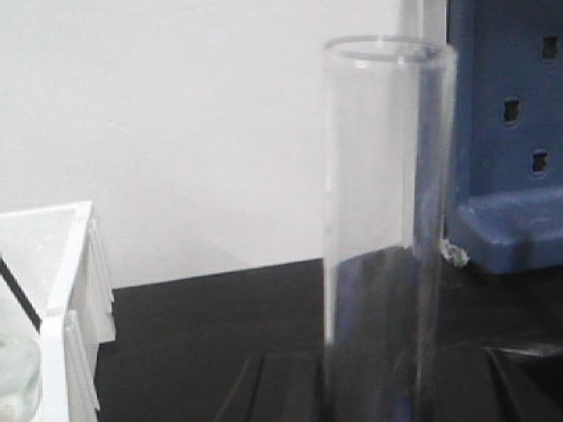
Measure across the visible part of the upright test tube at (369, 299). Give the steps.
Real size: about 1.7 cm
Edge pixels: (324, 299), (437, 299)
Size in pixels = 437 - 324 = 113 px
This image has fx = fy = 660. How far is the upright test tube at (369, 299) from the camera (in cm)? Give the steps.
Depth = focal length * real size / size in pixels = 660 * 1.7 / 113 = 9.9 cm
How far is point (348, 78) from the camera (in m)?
0.09
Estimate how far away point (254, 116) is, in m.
0.59
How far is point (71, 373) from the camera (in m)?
0.37
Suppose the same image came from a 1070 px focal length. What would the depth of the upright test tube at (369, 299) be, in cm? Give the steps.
Depth = focal length * real size / size in pixels = 1070 * 1.7 / 113 = 16.1 cm
